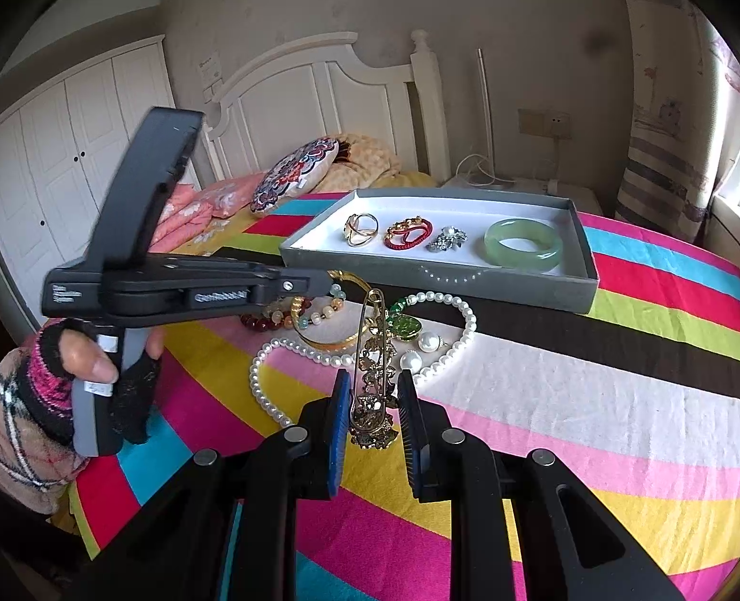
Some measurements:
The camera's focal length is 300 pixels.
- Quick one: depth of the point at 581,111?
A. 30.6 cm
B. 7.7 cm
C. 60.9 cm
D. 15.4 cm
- C
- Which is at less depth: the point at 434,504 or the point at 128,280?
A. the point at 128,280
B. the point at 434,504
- A
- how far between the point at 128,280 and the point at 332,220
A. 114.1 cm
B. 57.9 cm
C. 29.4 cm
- C
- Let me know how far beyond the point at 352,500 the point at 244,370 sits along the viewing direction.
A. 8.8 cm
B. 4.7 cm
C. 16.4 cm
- A
